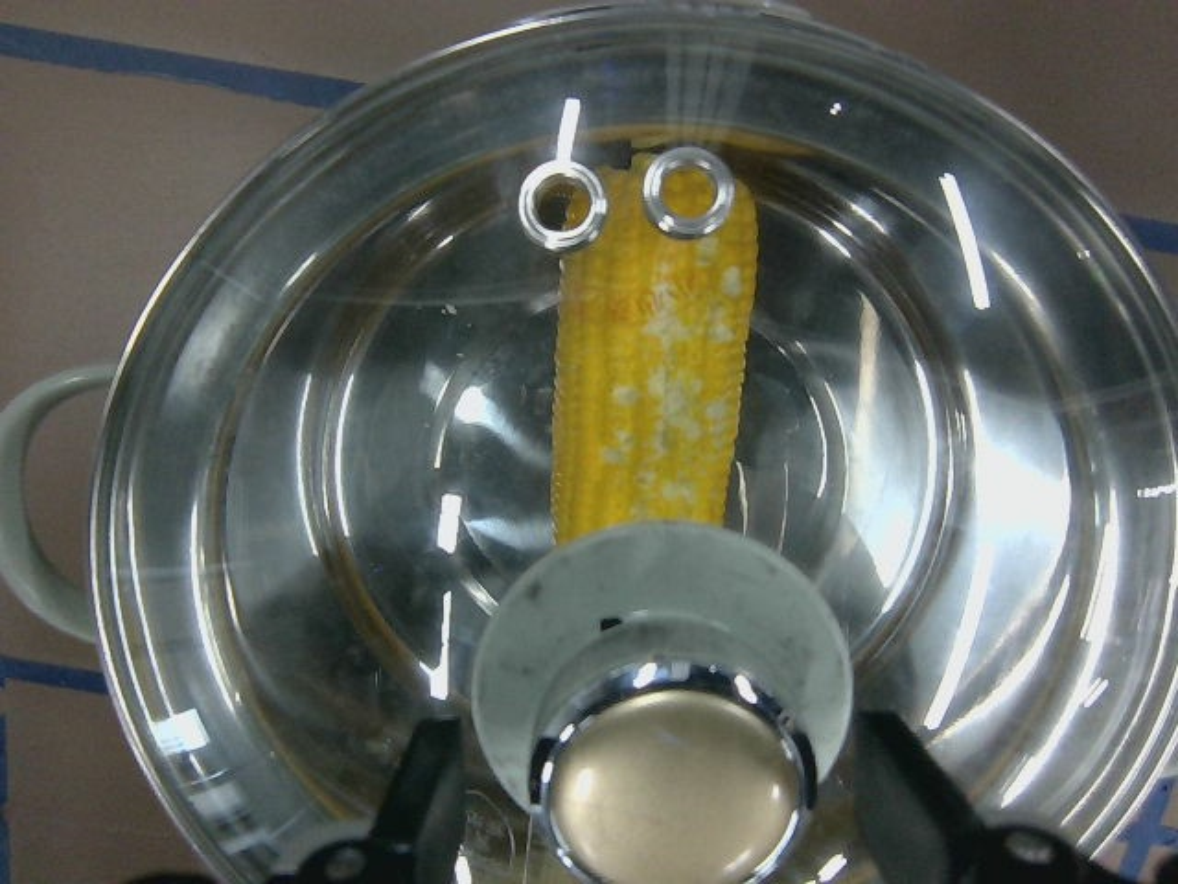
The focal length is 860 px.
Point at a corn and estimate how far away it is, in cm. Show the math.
Location: (652, 330)
Edges: (556, 345), (744, 358)
Span in pixels = sqrt((744 - 556)^2 + (358 - 345)^2) = 188 px
Actual span ≈ 5.0 cm
Depth = focal length * actual span / span in pixels = 860 * 5.0 / 188 = 22.9 cm
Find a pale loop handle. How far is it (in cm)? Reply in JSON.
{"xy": [39, 584], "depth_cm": 20.0}
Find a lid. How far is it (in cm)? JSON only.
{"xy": [889, 295], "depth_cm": 24.0}
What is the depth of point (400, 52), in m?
0.280
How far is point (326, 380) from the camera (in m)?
0.244
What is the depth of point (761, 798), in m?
0.129
